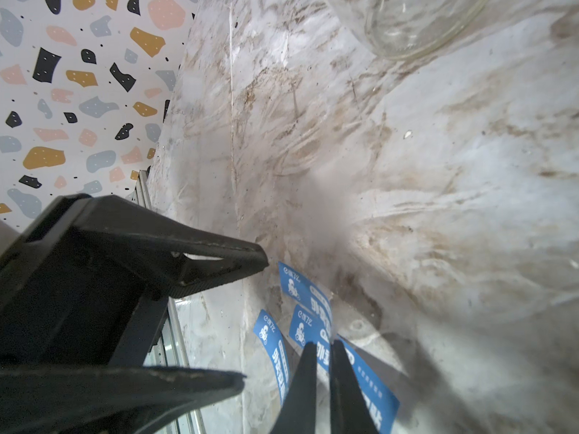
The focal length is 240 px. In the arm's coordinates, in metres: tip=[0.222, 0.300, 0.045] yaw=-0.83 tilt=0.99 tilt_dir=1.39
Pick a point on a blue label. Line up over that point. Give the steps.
Blue label: at (306, 297)
Going straight down, the gripper lands at: (367, 342)
Offset right in the picture ≈ -0.041 m
Offset up in the picture ≈ 0.019 m
Picture right, in the arm's axes = (cos(yaw), sin(yaw)) = (cos(-0.83), sin(-0.83)) = (0.675, -0.738)
Picture up, in the arm's axes = (-sin(yaw), cos(yaw)) = (0.738, 0.675)
Move = offset right · picture right + offset up · picture up = -0.041 · (0.675, -0.738) + 0.019 · (0.738, 0.675) = (-0.014, 0.043) m
Goal = tip + move = (0.222, 0.300) + (-0.014, 0.043) = (0.208, 0.343) m
Distance to move = √((-0.014)² + 0.043²) = 0.045 m
Lined up already (within 0.02 m)? 0.045 ≥ 0.02, so no
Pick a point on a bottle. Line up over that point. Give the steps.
Bottle: at (412, 25)
Going straight down, the gripper lands at: (367, 342)
Offset right in the picture ≈ 0.038 m
Offset up in the picture ≈ 0.145 m
Picture right, in the arm's axes = (cos(yaw), sin(yaw)) = (cos(-0.83), sin(-0.83)) = (0.675, -0.738)
Picture up, in the arm's axes = (-sin(yaw), cos(yaw)) = (0.738, 0.675)
Move = offset right · picture right + offset up · picture up = 0.038 · (0.675, -0.738) + 0.145 · (0.738, 0.675) = (0.133, 0.070) m
Goal = tip + move = (0.222, 0.300) + (0.133, 0.070) = (0.355, 0.370) m
Distance to move = √(0.133² + 0.070²) = 0.150 m
Lined up already (within 0.02 m)? 0.150 ≥ 0.02, so no
